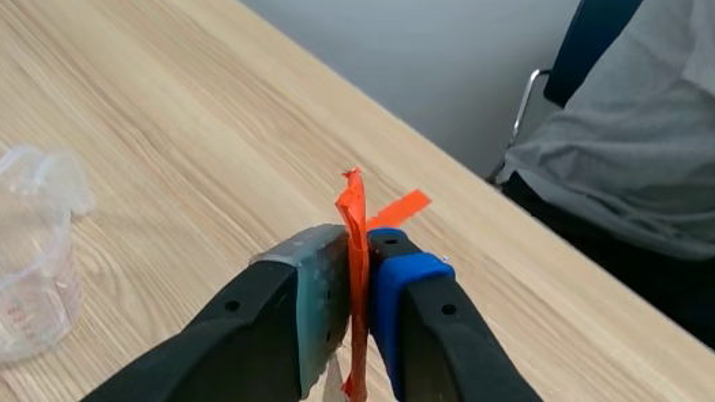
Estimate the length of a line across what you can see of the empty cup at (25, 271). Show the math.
Real size ≈ 13.1 cm
Endpoints: (25, 146), (25, 359)
Apparent size = 359 - 146 = 213 px
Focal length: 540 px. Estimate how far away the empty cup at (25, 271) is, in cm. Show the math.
Depth = focal length × real size / apparent size = 540 × 13.1 / 213 = 33.2 cm
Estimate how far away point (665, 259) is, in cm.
71.9
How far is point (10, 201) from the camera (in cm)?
38.7
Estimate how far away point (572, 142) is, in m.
0.705
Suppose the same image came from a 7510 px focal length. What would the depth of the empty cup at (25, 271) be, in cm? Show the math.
Depth = focal length × real size / apparent size = 7510 × 13.1 / 213 = 461.9 cm
